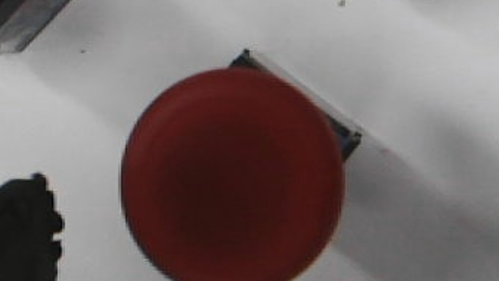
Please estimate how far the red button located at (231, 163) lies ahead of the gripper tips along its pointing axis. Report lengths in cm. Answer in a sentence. Looking down the gripper's axis, the fingertips are behind the red button located at (231, 163) by 1.1 centimeters.
